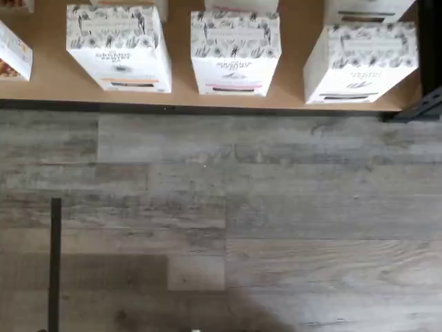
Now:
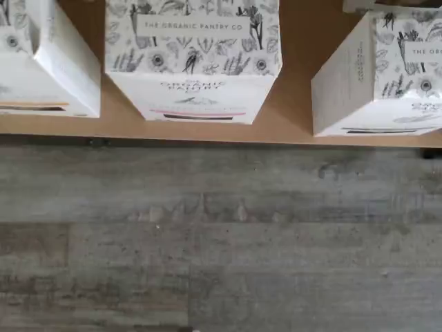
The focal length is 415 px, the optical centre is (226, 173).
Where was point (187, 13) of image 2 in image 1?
[232, 27]
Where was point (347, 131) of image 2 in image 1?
[324, 97]
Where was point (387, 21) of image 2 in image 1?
[335, 29]
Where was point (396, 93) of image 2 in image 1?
[340, 66]
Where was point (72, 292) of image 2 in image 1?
[150, 206]
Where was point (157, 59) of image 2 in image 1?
[217, 50]
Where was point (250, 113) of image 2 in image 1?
[264, 86]
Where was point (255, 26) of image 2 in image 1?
[266, 33]
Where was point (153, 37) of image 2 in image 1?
[215, 39]
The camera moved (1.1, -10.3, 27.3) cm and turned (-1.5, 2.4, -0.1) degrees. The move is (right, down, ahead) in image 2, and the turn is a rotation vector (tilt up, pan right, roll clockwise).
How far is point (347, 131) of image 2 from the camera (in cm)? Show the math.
In image 1: (324, 97)
Lens distortion: small
Without the rotation = (324, 97) rotated by (1.5, -2.4, 0.1) degrees = (306, 87)
Disparity in y = 87 - 131 = -44 px
Pixels from centre = 87 - 173 = -86 px
Depth = (focal length * move down - pixels from centre * move ahead) / disparity = (415 * (-10.3) - (-86) * 27.3) / (-44) = (-4274.5 - (-2347.8)) / (-44) = -1926.7 / (-44) = 43.8 cm
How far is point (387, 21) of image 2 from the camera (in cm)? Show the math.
In image 1: (335, 29)
Lens distortion: small
Without the rotation = (335, 29) rotated by (1.5, -2.4, 0.1) degrees = (318, 18)
Disparity in x = 318 - 387 = -69 px
Pixels from centre = 318 - 226 = 92 px
Depth = (focal length * move right - pixels from centre * move ahead) / disparity = (415 * 1.1 - 92 * 27.3) / (-69) = (456.5 - 2511.6) / (-69) = -2055.1 / (-69) = 29.8 cm
